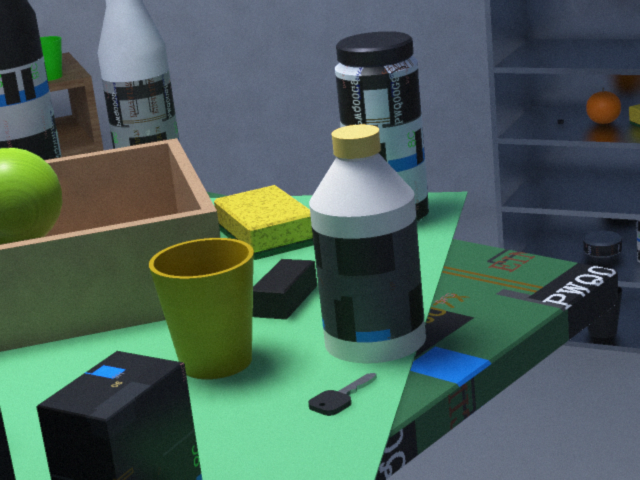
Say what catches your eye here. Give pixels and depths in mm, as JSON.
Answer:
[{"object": "block", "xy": [284, 288], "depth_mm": 930}, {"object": "bottle", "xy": [367, 253], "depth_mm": 829}]

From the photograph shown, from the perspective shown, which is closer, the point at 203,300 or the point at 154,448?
the point at 154,448

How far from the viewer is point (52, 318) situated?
3.061ft

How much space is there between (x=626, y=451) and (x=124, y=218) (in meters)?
1.63

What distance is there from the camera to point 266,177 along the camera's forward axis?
349.7 cm

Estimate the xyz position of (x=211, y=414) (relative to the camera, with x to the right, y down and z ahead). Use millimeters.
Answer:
(-67, 107, 814)

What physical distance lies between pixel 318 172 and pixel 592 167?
0.81m

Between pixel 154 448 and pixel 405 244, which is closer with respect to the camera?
pixel 154 448

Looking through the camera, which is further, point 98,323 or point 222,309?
point 98,323

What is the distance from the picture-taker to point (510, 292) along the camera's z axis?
0.94 meters

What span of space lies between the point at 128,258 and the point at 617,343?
213.7cm

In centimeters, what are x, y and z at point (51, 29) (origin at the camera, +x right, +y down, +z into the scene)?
(-64.6, -50.6, 318.9)

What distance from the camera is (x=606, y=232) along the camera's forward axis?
3.01 meters

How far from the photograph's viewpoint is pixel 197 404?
82.8 cm

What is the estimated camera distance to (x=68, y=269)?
0.92 meters

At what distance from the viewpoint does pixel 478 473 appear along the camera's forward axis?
8.176 ft

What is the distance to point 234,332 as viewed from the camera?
0.85 metres

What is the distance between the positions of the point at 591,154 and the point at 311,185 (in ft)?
2.73
